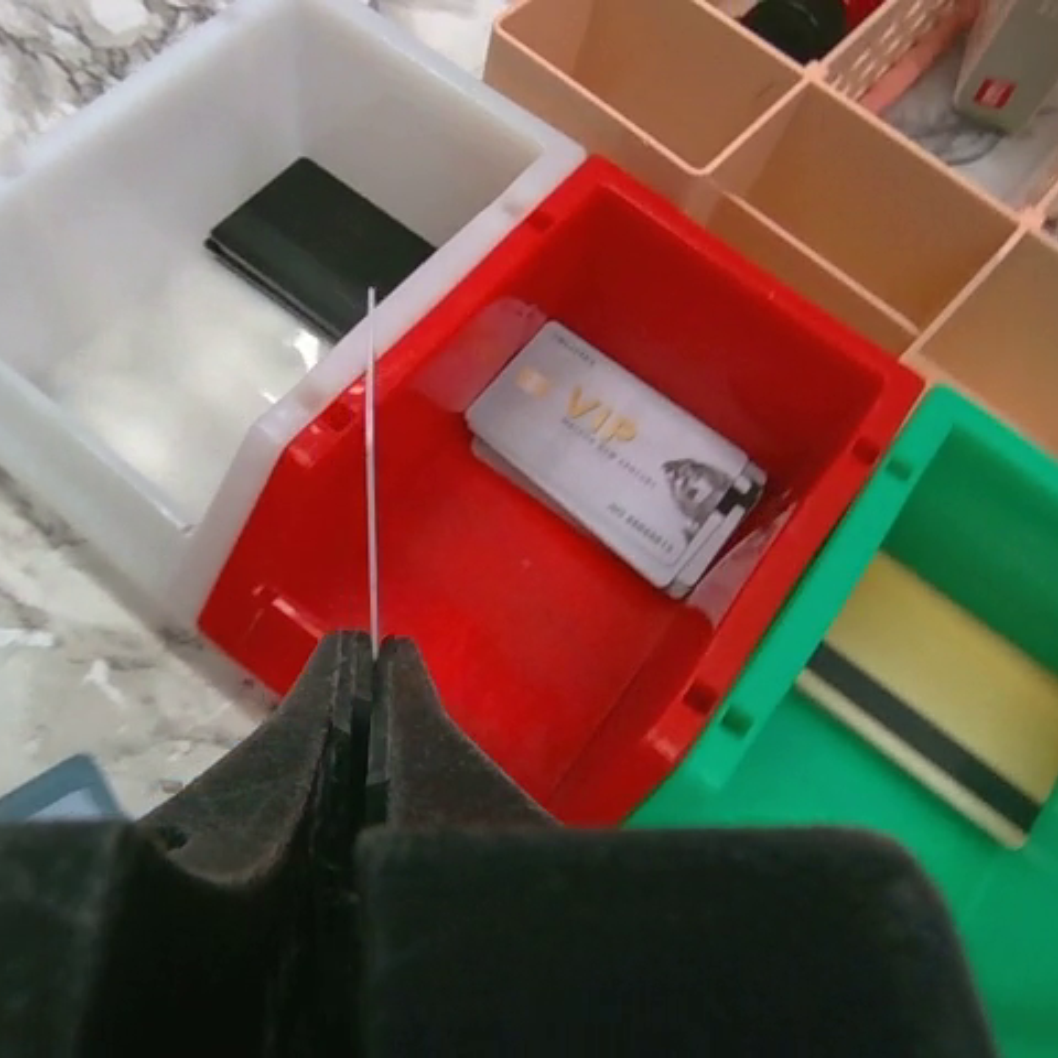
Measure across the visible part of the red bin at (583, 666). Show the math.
Physical size ≈ 11.8 cm
Edges: (389, 351), (770, 618)
Apparent size = √((770 - 389)² + (618 - 351)²) = 465 px
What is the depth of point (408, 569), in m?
0.311
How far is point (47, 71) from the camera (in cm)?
38.6
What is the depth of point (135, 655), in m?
0.295
